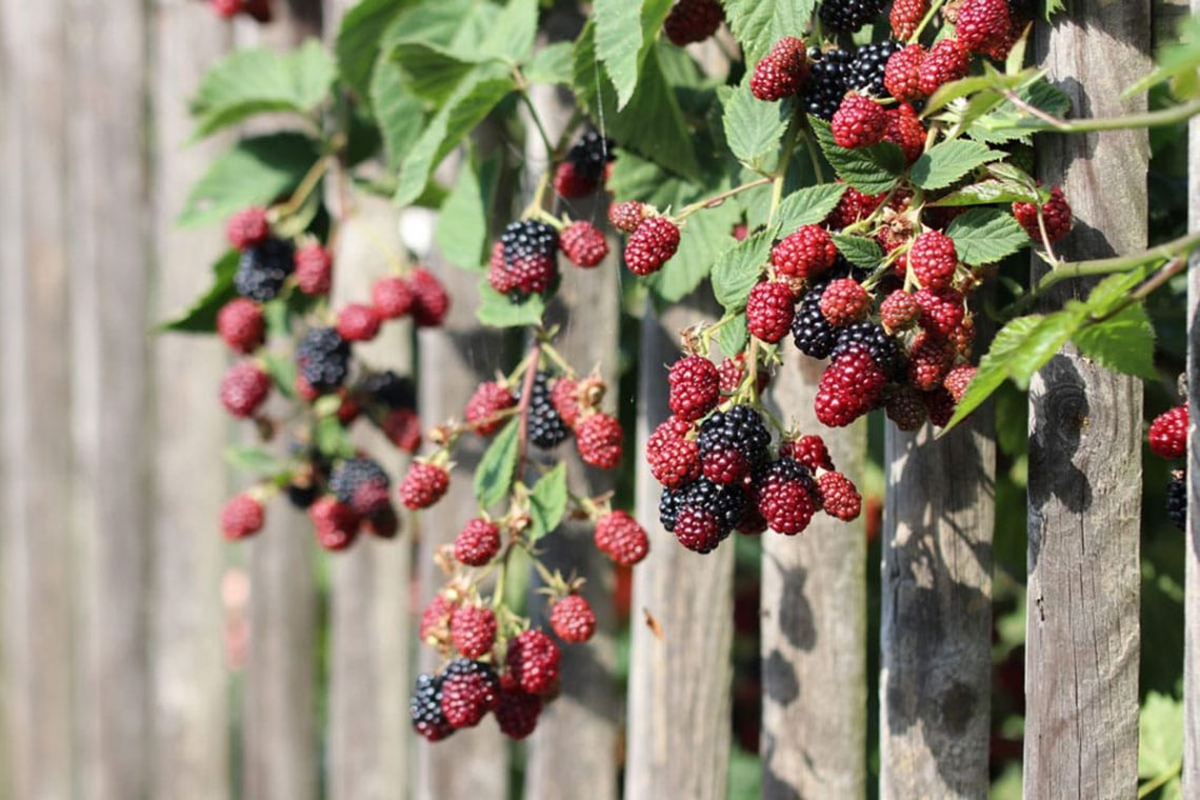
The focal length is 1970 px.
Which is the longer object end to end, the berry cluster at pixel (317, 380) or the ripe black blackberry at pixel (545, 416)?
berry cluster
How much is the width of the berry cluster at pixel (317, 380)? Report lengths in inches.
2.9
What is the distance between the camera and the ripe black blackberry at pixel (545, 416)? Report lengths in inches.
21.5
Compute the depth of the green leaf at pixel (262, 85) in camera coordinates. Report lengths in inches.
26.1
